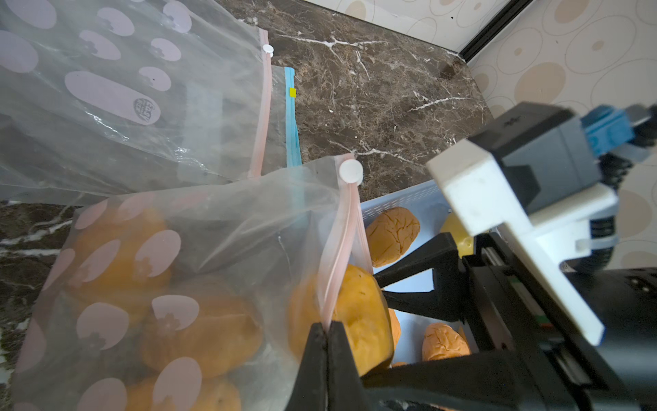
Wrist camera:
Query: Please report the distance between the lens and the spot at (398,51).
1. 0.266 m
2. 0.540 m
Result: 2
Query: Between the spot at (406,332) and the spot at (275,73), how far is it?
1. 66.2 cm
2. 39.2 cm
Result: 2
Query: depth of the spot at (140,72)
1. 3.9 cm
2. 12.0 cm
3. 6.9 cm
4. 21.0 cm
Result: 4
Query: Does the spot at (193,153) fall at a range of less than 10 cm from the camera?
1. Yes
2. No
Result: 2
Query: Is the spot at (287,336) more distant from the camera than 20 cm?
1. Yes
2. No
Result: 2
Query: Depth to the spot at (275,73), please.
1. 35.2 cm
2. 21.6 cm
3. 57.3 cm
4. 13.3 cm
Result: 1
